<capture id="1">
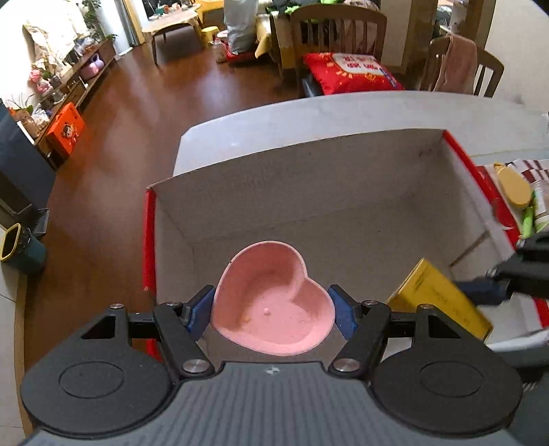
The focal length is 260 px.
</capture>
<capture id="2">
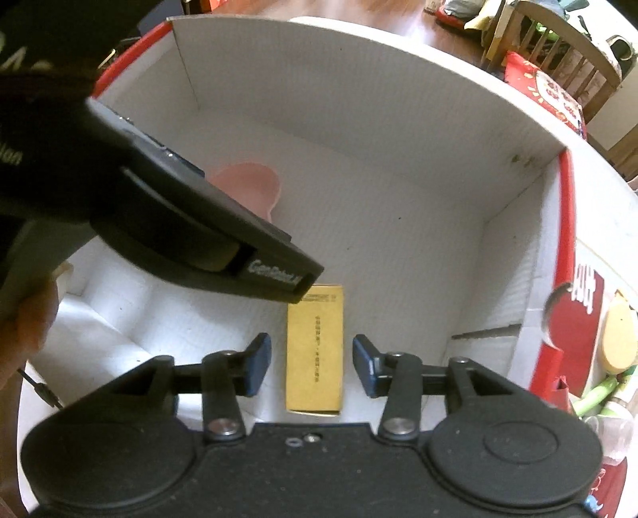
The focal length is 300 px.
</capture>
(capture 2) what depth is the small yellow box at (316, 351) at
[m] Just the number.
0.146
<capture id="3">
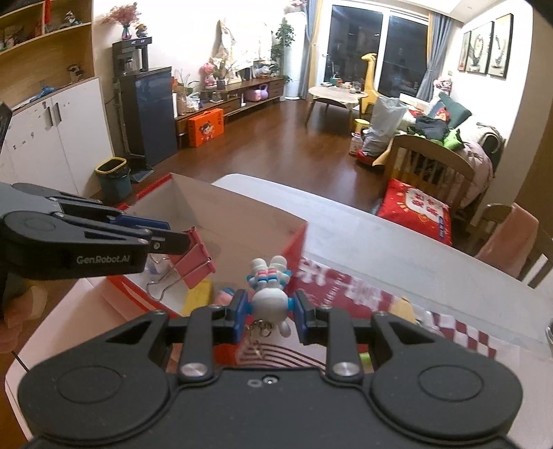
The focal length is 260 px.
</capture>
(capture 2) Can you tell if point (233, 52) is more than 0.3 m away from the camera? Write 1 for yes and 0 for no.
0
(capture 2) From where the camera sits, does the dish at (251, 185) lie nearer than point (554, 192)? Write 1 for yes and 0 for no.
0
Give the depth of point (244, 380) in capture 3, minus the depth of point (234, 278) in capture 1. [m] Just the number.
-0.096
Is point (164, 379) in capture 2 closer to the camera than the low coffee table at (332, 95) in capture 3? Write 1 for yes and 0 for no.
1
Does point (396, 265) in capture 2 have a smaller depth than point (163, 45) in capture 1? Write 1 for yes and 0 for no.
1
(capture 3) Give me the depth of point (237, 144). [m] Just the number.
2.622
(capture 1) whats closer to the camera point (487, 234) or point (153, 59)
point (487, 234)
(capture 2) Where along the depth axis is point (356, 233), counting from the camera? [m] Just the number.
0.207
